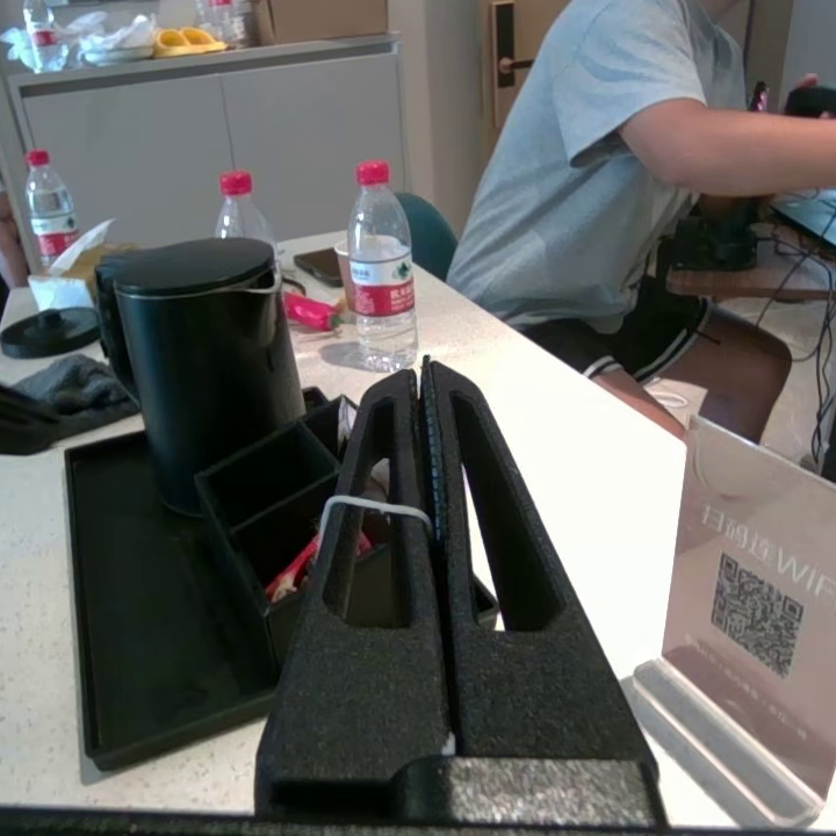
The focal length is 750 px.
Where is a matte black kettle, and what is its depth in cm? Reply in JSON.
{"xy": [199, 350], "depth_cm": 52.1}
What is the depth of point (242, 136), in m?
2.065
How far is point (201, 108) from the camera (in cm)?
200.7
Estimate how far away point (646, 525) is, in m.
0.520
